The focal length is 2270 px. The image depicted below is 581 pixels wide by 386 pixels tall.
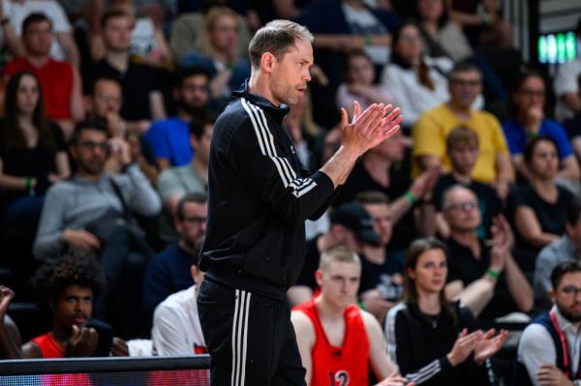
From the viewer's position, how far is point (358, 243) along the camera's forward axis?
49.3 feet

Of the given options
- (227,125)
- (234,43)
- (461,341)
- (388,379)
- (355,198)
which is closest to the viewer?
(227,125)

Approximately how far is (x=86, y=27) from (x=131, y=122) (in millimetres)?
1959

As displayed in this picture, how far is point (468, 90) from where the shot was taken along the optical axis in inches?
747

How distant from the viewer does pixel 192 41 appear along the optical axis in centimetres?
2019

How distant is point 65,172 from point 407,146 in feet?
12.5

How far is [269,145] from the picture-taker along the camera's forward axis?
763cm

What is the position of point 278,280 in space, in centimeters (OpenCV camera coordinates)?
(-4, 29, 768)

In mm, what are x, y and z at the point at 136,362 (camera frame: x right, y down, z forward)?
(-597, 655, 8789)

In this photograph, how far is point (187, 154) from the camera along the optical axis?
17.7 meters

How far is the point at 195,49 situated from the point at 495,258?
17.0ft

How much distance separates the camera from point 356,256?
499 inches

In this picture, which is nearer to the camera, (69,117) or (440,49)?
(69,117)

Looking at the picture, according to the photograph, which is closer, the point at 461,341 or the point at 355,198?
the point at 461,341

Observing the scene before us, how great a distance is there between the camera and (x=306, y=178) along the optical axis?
303 inches

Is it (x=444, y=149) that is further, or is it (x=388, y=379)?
(x=444, y=149)

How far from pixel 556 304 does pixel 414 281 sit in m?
0.94

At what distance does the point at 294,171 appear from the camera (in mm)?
7707

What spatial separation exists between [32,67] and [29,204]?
270 centimetres

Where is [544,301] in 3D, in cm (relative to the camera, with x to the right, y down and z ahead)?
(172, 73, 1536)

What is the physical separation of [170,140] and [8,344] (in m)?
6.90

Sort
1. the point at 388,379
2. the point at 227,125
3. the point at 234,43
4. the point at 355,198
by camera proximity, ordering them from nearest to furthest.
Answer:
the point at 227,125 → the point at 388,379 → the point at 355,198 → the point at 234,43

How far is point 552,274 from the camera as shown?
12883mm
